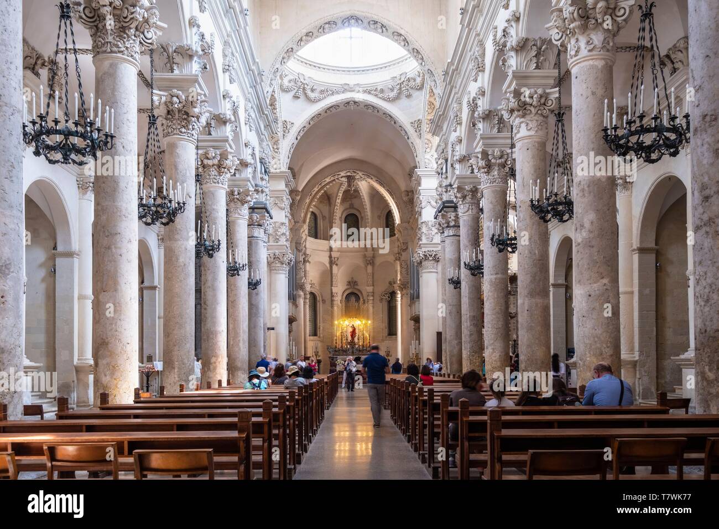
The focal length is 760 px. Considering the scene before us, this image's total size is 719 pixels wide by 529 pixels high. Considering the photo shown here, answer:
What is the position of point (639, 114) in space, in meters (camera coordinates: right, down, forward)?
(3.48, -1.86, 9.48)

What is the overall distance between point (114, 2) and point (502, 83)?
9825 mm

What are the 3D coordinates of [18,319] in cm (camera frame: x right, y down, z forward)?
(-304, 49, 679)

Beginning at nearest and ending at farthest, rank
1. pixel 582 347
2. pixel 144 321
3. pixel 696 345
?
pixel 696 345
pixel 582 347
pixel 144 321

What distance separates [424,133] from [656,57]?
17.0 meters

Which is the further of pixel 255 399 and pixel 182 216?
pixel 182 216

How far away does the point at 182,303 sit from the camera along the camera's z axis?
14367 millimetres

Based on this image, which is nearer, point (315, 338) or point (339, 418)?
point (339, 418)

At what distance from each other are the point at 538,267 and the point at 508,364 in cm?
431

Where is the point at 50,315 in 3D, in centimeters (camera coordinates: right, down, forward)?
(-769, 127, 1892)

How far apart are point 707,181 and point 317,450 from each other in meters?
6.69

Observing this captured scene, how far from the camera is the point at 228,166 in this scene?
18.0 m

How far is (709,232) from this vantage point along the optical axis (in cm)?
679

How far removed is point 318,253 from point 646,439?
1801 inches

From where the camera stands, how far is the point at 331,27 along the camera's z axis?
91.4 feet

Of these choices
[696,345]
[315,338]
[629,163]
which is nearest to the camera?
[696,345]

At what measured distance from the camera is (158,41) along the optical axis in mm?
14359

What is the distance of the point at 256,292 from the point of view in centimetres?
2555

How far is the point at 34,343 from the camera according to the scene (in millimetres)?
18828

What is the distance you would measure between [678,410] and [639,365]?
117 inches

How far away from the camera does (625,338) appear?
18234mm

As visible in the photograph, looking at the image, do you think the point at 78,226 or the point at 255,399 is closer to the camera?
the point at 255,399

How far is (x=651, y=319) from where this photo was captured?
18.0 m
